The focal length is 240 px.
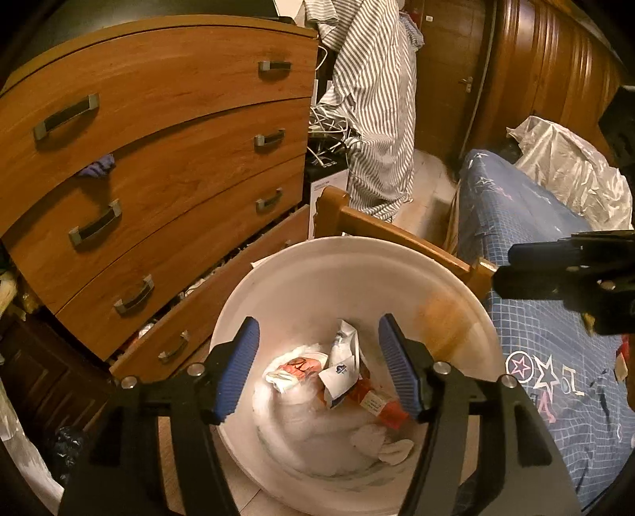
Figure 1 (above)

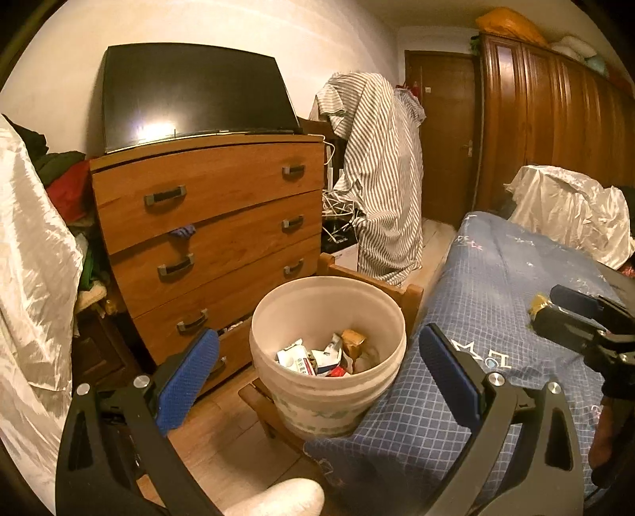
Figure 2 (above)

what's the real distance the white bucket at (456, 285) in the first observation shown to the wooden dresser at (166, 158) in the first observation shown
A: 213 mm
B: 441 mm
B: 441 mm

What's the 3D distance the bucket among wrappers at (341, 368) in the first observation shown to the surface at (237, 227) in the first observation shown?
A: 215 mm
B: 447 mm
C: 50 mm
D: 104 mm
B: 447 mm

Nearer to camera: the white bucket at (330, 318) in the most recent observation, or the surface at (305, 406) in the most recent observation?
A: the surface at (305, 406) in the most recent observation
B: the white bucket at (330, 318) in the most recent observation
A: the surface at (305, 406) in the most recent observation

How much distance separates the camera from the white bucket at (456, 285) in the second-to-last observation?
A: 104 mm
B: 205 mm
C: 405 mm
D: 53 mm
B: 205 mm

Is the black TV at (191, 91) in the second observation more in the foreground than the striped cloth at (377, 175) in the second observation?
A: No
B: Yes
B: Yes

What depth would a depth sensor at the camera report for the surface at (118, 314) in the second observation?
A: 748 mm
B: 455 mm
B: 455 mm

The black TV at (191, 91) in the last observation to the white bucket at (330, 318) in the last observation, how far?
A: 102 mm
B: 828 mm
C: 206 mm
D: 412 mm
B: 828 mm

